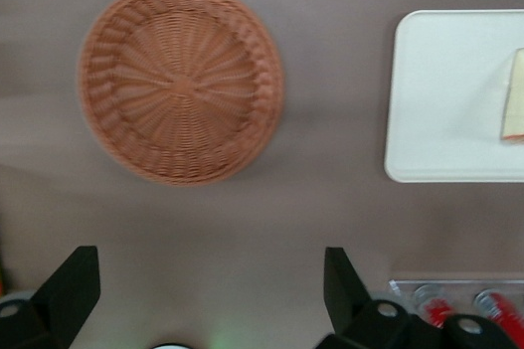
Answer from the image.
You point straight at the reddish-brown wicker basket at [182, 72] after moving 7.7 centimetres left and 6.8 centimetres up.
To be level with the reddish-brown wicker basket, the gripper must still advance 43.5 centimetres.
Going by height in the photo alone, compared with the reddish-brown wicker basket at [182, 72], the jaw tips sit lower.
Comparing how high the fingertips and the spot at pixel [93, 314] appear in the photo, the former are higher.
